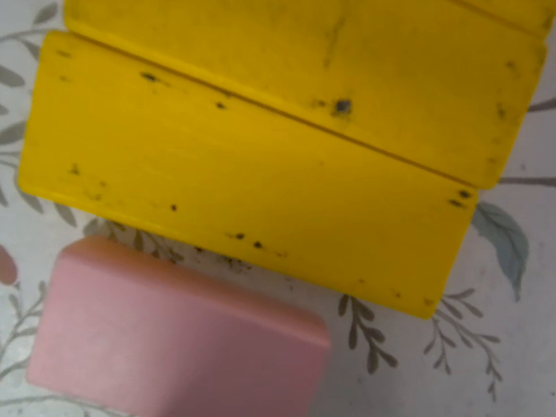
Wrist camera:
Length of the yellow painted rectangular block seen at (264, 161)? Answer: 8.9 centimetres
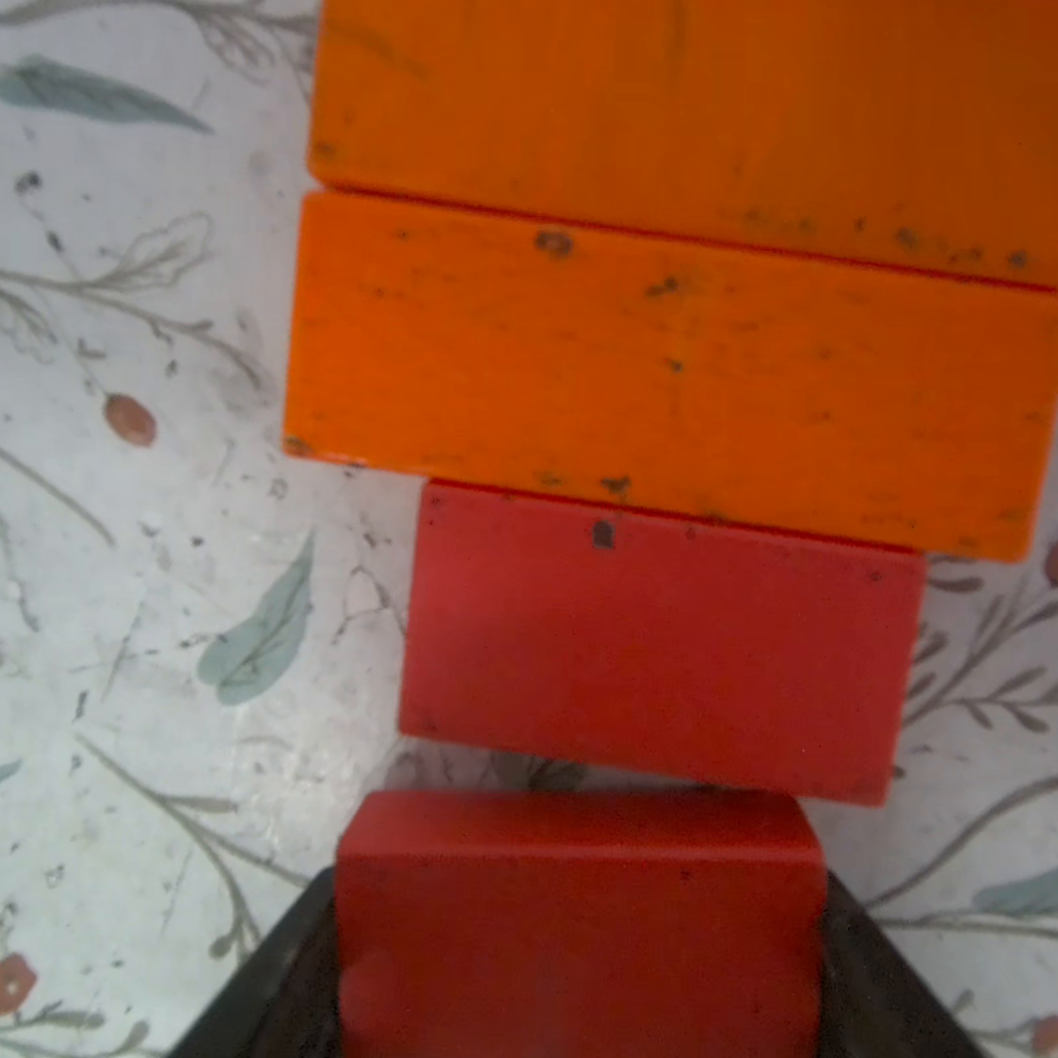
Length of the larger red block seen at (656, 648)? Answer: 6.0 centimetres
